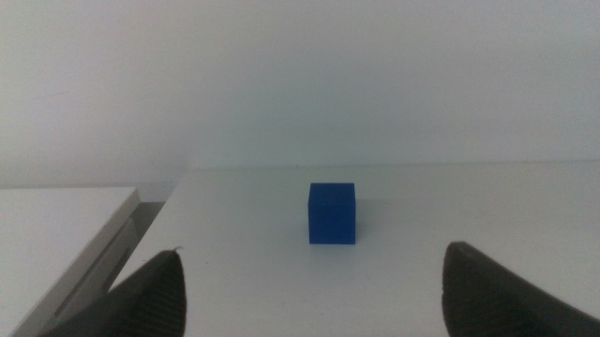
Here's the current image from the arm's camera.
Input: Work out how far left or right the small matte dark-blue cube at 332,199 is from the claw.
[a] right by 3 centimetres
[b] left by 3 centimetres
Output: [a]
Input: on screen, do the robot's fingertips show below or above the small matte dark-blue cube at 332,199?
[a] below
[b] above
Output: [a]
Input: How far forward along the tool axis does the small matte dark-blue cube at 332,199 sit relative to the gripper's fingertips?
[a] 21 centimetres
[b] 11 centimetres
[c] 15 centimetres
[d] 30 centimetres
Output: [d]
